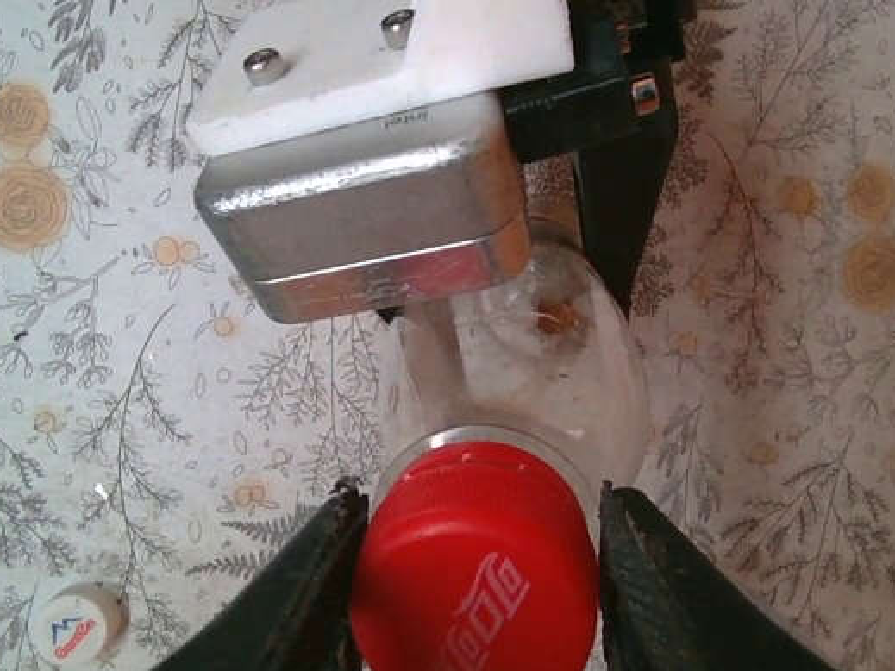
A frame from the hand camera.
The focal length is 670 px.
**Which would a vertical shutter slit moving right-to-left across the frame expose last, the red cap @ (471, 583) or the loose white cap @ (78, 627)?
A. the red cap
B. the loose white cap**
B

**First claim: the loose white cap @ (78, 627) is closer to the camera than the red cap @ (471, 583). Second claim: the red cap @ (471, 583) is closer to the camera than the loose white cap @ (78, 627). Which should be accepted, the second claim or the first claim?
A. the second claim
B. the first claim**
A

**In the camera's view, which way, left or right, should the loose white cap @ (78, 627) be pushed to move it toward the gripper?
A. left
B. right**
B

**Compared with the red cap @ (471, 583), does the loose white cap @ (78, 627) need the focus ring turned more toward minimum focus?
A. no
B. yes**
A

